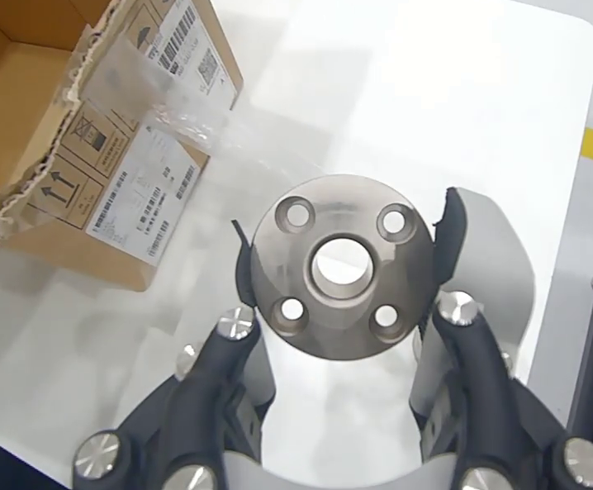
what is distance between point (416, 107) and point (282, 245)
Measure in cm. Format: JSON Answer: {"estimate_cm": 32}
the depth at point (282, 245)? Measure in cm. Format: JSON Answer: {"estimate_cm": 12}
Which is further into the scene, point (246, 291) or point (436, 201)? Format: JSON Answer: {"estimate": "point (436, 201)"}
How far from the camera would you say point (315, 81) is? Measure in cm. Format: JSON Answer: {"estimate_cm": 40}
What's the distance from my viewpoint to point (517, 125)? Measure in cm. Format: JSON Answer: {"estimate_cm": 35}
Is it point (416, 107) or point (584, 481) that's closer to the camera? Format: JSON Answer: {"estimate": "point (584, 481)"}
